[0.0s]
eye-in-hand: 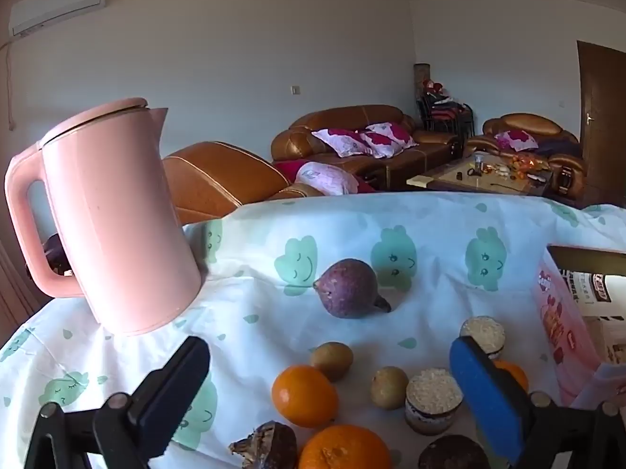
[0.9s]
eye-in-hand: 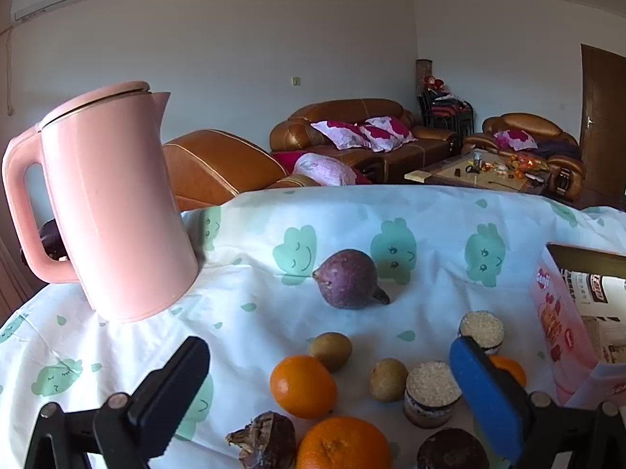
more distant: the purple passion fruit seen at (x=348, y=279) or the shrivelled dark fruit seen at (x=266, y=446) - The purple passion fruit
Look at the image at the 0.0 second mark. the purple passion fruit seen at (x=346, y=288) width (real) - 4.6cm
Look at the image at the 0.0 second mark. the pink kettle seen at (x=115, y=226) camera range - 19.9cm
